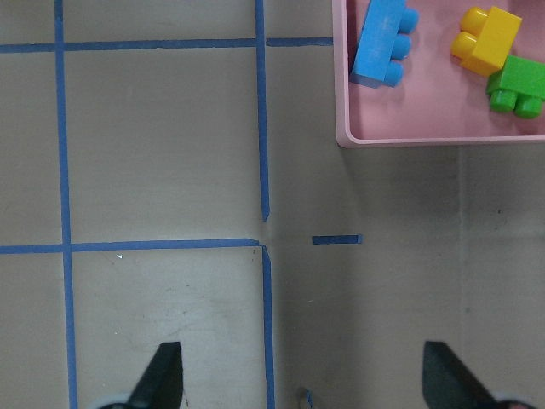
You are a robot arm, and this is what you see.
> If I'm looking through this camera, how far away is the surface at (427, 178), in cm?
Around 47.7 centimetres
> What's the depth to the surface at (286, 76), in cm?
Around 46.8 centimetres
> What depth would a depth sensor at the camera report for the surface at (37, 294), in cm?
Around 47.2 centimetres
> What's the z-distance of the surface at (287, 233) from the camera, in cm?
Around 47.8 centimetres
